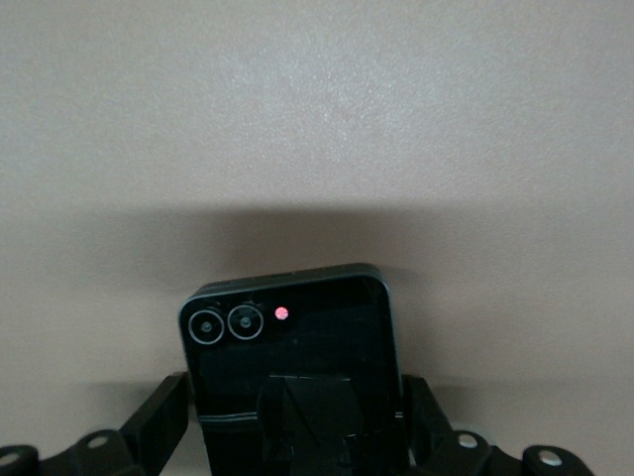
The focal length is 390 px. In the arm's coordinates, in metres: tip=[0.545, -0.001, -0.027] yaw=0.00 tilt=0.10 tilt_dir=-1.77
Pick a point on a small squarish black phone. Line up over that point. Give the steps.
Small squarish black phone: pixel (293, 363)
Going straight down, the gripper lands at: (296, 387)
Gap right in the image: about 0.003 m
Gap up in the image: about 0.029 m
Image right, in the arm's axes = (cos(yaw), sin(yaw)) = (cos(0.00), sin(0.00)) = (1.000, 0.000)
Image up, in the arm's axes = (-sin(yaw), cos(yaw)) = (0.000, 1.000)
Move = gap right * image right + gap up * image up = 0.003 * (1.000, 0.000) + 0.029 * (0.000, 1.000) = (0.003, 0.029) m
New position = tip + move = (0.545, -0.001) + (0.003, 0.029) = (0.548, 0.028) m
Distance to move = sqrt(0.003^2 + 0.029^2) = 0.029 m
Lined up already (within 0.02 m)? 0.029 >= 0.02, so no
